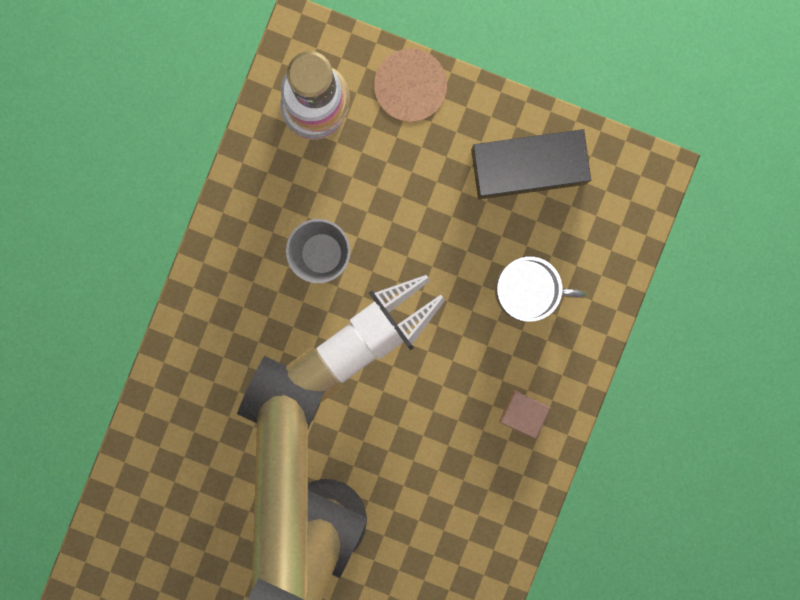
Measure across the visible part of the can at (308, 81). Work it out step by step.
True size ≈ 5.1 cm
Endpoints: (292, 89), (331, 70)
Size in the image = √((331 − 292)² + (89 − 70)²) = 43 px
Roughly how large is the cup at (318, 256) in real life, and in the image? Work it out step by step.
True size ≈ 8.2 cm
Endpoints: (318, 219), (318, 282)
Size in the image = 282 − 219 = 63 px
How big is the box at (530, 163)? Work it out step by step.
True size ≈ 14.4 cm
Endpoints: (474, 172), (587, 156)
Size in the image = √((587 − 474)² + (172 − 156)²) = 114 px
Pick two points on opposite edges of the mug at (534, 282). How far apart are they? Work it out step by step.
True size ≈ 8.0 cm
Endpoints: (523, 258), (549, 313)
Size in the image = √((549 − 523)² + (313 − 258)²) = 61 px
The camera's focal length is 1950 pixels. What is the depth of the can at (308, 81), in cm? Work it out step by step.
Depth = focal length × true size / size in the image = 1950 × 5.1 / 43 = 231.3 cm
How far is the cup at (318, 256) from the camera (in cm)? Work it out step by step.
Depth = focal length × true size / size in the image = 1950 × 8.2 / 63 = 253.8 cm
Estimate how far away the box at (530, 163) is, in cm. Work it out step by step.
Depth = focal length × true size / size in the image = 1950 × 14.4 / 114 = 246.3 cm
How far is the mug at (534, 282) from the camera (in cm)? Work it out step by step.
Depth = focal length × true size / size in the image = 1950 × 8.0 / 61 = 255.7 cm
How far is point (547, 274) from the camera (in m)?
2.544
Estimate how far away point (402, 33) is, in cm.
322.6
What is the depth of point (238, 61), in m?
3.226
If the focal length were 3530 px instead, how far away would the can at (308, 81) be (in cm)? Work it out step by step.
Depth = focal length × true size / size in the image = 3530 × 5.1 / 43 = 418.7 cm
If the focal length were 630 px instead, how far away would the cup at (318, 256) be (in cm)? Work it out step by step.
Depth = focal length × true size / size in the image = 630 × 8.2 / 63 = 82.0 cm
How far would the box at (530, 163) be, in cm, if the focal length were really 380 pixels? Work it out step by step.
Depth = focal length × true size / size in the image = 380 × 14.4 / 114 = 48.0 cm
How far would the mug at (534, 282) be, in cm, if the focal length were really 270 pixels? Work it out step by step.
Depth = focal length × true size / size in the image = 270 × 8.0 / 61 = 35.4 cm
